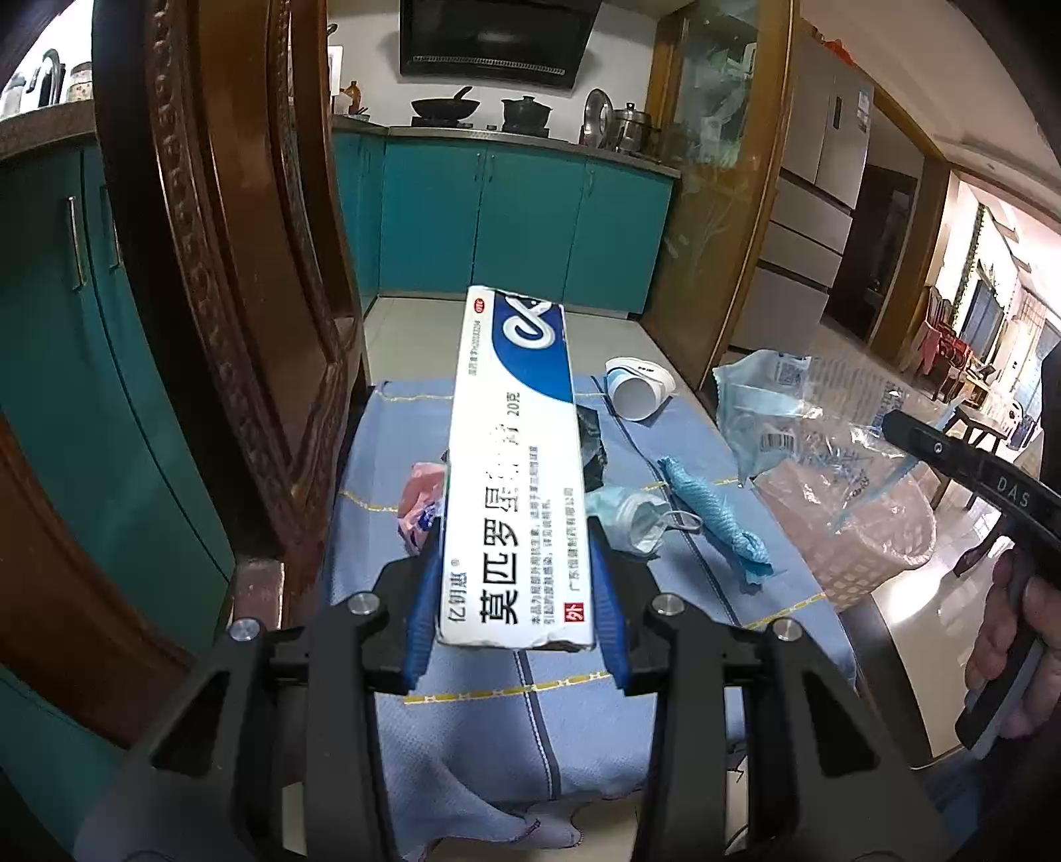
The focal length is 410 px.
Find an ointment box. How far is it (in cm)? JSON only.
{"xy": [510, 464], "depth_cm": 10.8}
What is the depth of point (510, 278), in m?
1.75
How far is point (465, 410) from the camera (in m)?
0.12
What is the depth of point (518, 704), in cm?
20.0
